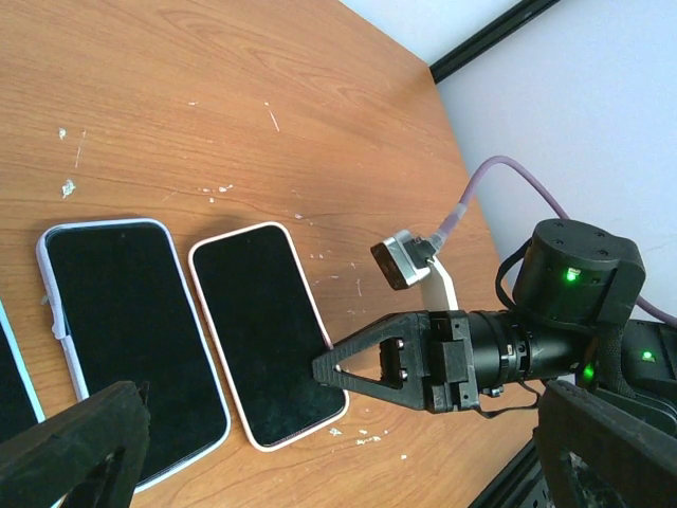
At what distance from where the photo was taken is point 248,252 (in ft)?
0.994

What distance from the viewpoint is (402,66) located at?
73.6cm

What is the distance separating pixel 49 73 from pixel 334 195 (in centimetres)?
26.7

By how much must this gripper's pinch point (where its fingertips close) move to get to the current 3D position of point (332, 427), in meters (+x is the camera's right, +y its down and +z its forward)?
(-0.003, 0.105, 0.242)

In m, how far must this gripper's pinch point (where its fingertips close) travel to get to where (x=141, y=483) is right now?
0.180

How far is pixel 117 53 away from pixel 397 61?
0.533 meters

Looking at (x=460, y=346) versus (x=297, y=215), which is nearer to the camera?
(x=460, y=346)

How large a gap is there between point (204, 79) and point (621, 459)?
0.392 metres

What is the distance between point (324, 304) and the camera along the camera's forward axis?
380 mm

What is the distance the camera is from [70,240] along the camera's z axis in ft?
0.758

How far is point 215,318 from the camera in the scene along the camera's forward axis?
0.280m

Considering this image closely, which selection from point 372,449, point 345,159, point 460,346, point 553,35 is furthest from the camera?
point 553,35

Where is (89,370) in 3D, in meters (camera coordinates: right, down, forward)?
(-0.129, 0.061, 0.216)

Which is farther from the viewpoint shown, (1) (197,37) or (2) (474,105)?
(2) (474,105)

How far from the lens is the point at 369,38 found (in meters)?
0.676

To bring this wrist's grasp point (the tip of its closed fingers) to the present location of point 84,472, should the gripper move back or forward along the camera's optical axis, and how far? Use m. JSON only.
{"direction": "back", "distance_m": 0.021}

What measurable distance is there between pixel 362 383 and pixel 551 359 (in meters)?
0.142

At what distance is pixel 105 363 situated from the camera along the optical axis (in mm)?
222

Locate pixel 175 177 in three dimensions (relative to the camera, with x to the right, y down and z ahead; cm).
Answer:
(-12.0, -5.9, 31.0)

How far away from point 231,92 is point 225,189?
110 millimetres

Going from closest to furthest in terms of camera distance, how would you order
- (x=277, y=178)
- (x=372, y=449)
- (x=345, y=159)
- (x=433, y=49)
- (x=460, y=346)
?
(x=460, y=346) < (x=372, y=449) < (x=277, y=178) < (x=345, y=159) < (x=433, y=49)

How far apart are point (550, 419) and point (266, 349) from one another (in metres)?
0.225

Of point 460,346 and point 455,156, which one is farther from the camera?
point 455,156

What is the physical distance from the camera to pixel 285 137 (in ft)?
1.388

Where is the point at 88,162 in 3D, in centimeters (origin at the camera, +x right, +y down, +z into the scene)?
(-16.0, -6.0, 26.6)

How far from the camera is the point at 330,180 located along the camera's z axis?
45.5 centimetres

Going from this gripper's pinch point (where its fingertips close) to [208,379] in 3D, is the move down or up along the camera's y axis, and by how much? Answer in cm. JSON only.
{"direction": "down", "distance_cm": 4.4}
